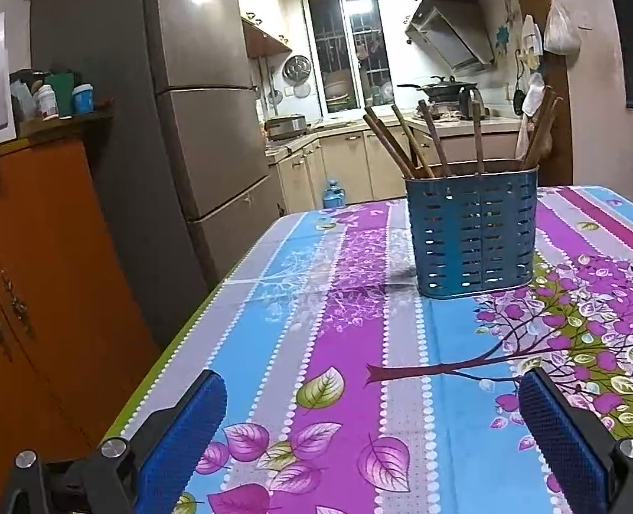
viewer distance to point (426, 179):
0.351 m.
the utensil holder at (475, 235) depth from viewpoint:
0.362 m.
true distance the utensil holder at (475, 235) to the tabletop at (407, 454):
0.238 m.
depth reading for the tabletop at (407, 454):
0.228 m.
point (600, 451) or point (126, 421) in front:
Point (600, 451).
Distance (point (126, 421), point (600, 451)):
0.392 m.
